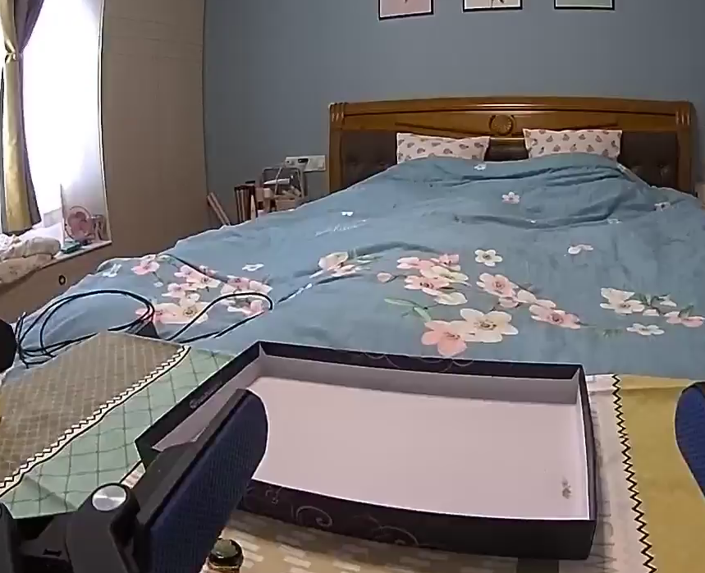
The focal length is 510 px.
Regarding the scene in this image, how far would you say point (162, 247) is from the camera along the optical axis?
110.08 inches

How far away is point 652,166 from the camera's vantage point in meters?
1.909

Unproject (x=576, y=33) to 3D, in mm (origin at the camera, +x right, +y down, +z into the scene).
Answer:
(1009, -1202, 1985)

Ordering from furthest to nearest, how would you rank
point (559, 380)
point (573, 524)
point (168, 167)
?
point (168, 167)
point (559, 380)
point (573, 524)

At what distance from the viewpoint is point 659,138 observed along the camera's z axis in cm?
187.9

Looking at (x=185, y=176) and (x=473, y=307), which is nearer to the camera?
(x=473, y=307)

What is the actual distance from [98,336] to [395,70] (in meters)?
2.223

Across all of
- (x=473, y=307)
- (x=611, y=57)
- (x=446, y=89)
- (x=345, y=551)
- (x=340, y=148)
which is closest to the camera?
(x=345, y=551)

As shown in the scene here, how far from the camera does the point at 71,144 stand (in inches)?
94.52

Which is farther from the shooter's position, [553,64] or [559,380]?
[553,64]

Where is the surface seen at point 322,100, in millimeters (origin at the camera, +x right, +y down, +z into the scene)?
(-194, -998, 2621)

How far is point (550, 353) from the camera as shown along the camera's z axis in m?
0.611

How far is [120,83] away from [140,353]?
92.09 inches

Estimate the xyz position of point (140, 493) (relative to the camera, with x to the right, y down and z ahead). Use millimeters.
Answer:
(-39, 36, 79)

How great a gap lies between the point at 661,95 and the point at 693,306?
1685 mm

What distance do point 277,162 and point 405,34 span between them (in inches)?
40.24

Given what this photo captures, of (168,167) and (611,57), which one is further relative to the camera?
(168,167)

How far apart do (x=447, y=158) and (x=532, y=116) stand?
1.494ft

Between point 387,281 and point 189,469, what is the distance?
0.756 m

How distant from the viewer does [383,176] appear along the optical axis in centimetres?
215.2

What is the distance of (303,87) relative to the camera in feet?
8.671

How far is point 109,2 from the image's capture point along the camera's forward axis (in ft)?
6.935

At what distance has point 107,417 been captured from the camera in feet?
1.340
